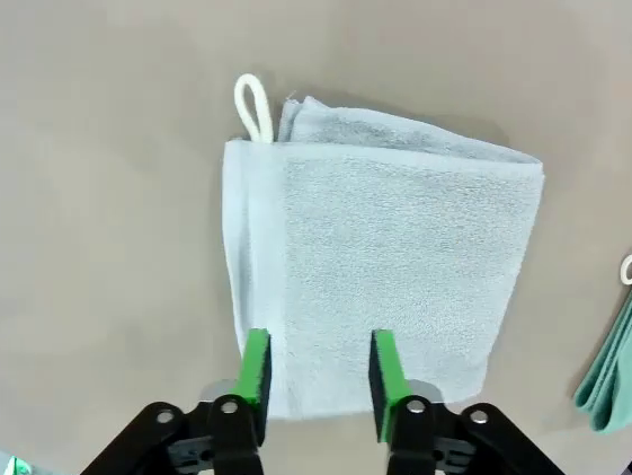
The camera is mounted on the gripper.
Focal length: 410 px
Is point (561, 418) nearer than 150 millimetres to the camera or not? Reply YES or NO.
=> NO
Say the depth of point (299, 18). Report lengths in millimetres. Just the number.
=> 196
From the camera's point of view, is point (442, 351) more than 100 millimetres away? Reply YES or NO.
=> YES
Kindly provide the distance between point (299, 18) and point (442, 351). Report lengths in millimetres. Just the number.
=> 223
